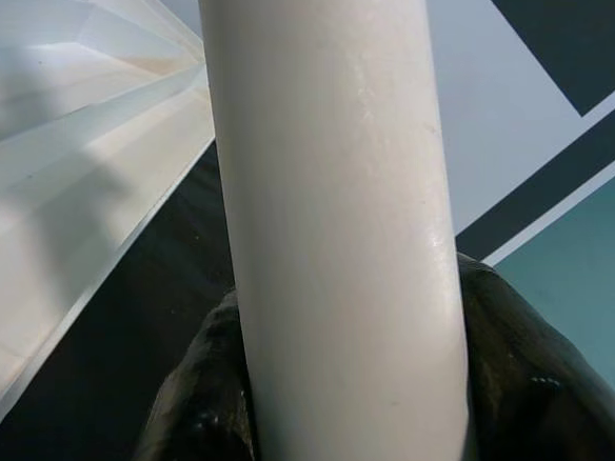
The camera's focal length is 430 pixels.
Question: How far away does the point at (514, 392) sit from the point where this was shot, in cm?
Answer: ~5.6 cm

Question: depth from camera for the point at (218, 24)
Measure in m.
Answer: ~0.062 m

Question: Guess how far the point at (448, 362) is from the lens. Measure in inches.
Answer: ~2.4 in

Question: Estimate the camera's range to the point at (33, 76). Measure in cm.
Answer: ~22.5 cm

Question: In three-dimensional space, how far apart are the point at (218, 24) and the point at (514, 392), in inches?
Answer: ~2.6 in

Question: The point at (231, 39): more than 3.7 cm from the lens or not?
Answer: Yep

